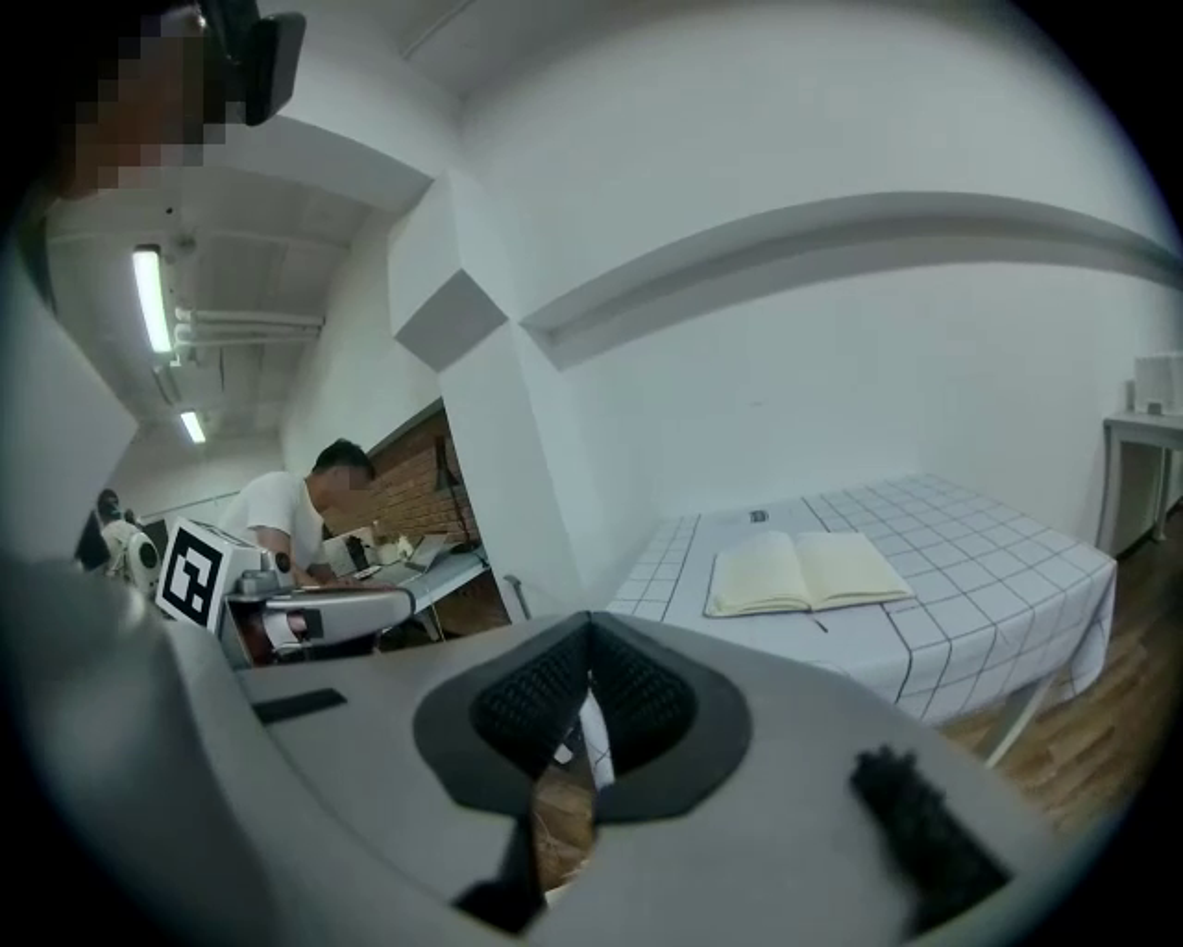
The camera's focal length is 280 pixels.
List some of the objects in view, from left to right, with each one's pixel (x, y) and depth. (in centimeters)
white side table: [448, 574]; 93.6 cm
open book: [771, 570]; 39.1 cm

